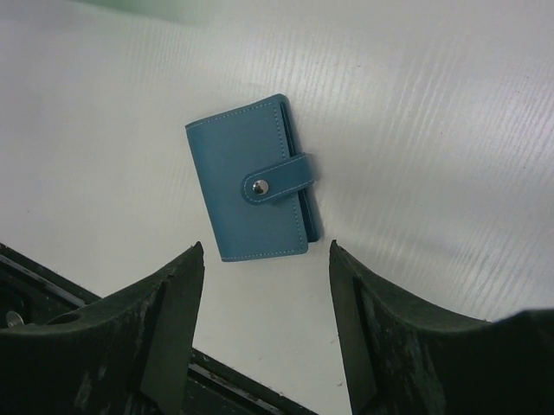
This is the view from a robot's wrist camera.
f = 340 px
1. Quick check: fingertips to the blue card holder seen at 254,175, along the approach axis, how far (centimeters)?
8.1 centimeters
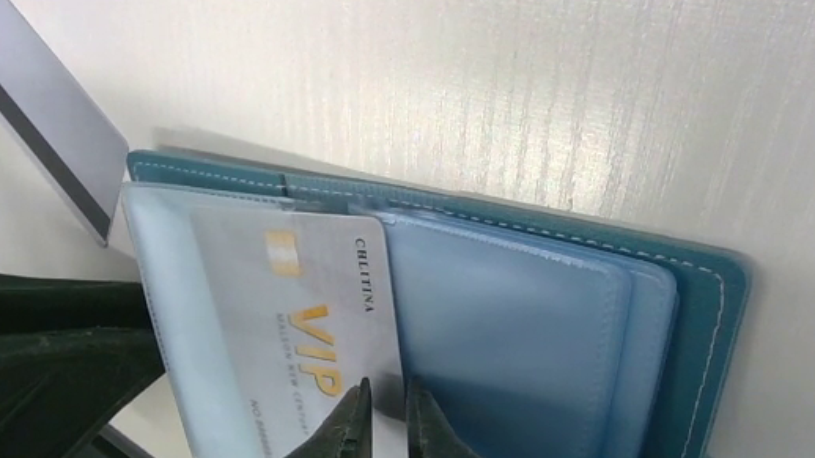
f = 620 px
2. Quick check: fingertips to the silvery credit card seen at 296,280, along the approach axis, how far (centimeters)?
1.9 centimeters
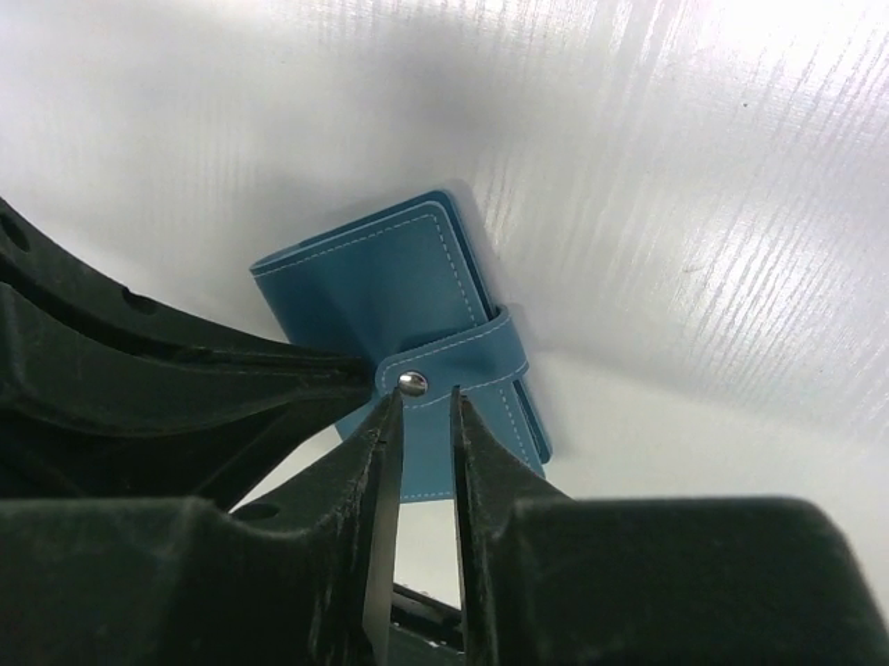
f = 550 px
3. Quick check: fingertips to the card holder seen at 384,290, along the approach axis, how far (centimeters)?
4.3 centimeters
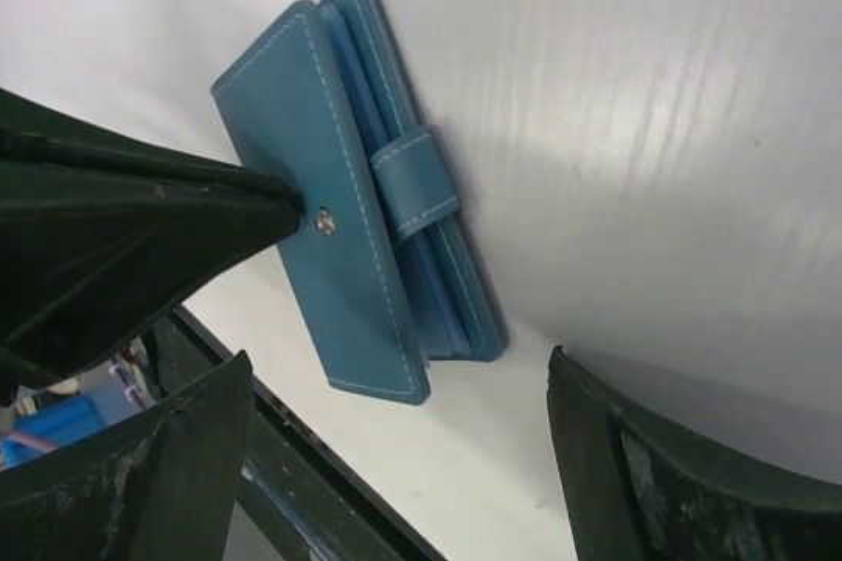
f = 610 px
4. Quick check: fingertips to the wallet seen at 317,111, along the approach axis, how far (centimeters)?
5.3 centimeters
